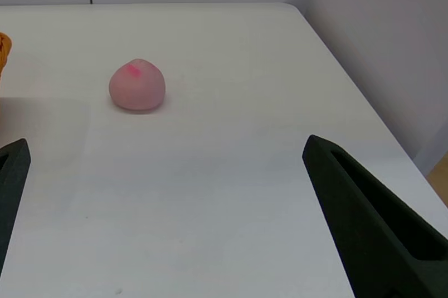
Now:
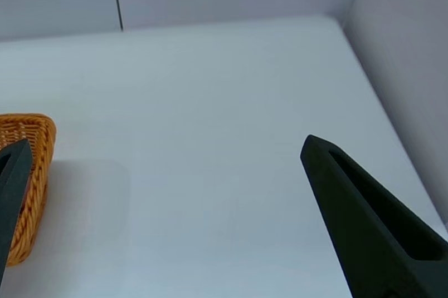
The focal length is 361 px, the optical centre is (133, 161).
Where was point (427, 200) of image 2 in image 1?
[391, 136]
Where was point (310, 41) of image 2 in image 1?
[273, 21]
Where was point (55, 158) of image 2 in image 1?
[8, 96]
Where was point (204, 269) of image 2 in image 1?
[162, 189]
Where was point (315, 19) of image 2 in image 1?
[277, 6]
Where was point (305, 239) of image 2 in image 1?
[272, 165]
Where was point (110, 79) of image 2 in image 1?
[76, 39]
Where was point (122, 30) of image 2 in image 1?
[92, 6]
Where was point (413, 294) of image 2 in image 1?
on the gripper
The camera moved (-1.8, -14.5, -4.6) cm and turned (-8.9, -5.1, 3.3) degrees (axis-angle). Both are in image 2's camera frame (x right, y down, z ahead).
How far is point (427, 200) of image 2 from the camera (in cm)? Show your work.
Same point in image 1: (391, 136)
Lens distortion: small
Corrected for the turn = (391, 136) rotated by (8.9, 5.1, -3.3) degrees = (448, 57)
Shift in y = 57 - 200 = -143 px
Pixels from centre = 57 - 161 = -104 px
Depth = (focal length * move down - pixels from centre * move ahead) / shift = (361 * (-14.5) - (-104) * (-4.6)) / (-143) = (-5234.5 - 478.4) / (-143) = -5712.9 / (-143) = 40.0 cm
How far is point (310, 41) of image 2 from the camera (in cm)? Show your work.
Same point in image 1: (273, 21)
Lens distortion: small
Corrected for the turn = (273, 21) rotated by (8.9, 5.1, -3.3) degrees = (314, -66)
Shift in y = -66 - 41 = -107 px
Pixels from centre = -66 - 161 = -227 px
Depth = (focal length * move down - pixels from centre * move ahead) / shift = (361 * (-14.5) - (-227) * (-4.6)) / (-107) = (-5234.5 - 1044.2) / (-107) = -6278.7 / (-107) = 58.7 cm
